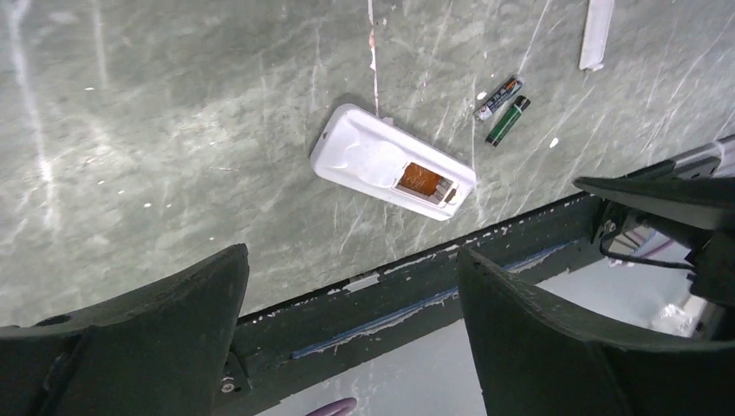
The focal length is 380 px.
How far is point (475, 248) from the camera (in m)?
0.371
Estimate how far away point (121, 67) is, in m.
0.177
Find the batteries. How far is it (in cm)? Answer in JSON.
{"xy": [509, 120], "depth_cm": 28.8}
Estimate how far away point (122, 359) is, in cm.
7.3
